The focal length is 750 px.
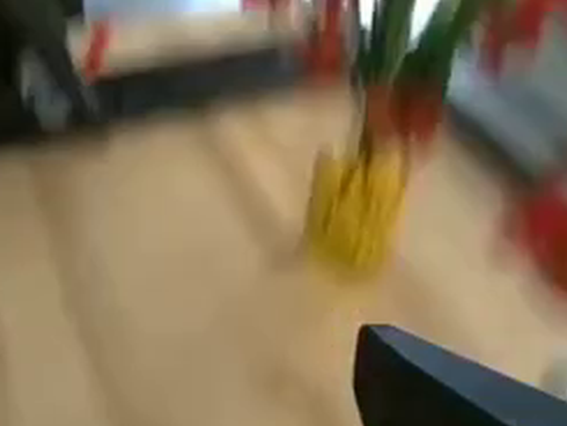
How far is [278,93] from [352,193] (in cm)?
22.0

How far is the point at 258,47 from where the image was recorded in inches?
29.32

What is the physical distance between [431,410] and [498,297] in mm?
470

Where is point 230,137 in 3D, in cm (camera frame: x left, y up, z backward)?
(4.8, 6.4, -65.2)

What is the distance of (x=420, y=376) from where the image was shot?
94 mm

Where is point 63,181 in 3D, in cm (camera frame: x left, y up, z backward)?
(17.7, 2.6, -58.7)

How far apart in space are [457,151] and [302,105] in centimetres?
13.5

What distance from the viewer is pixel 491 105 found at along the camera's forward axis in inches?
27.69

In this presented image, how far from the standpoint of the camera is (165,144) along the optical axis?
2.084 feet

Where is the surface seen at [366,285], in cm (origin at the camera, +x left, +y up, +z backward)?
(-5.3, -5.0, -53.9)

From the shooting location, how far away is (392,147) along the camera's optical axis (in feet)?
1.632

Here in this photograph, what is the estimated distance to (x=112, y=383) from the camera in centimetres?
45.0

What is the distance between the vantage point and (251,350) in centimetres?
48.4

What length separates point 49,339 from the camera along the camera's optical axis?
18.40 inches

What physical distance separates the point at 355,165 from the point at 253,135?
168 mm

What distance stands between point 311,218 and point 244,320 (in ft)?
0.303

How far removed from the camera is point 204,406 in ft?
1.466
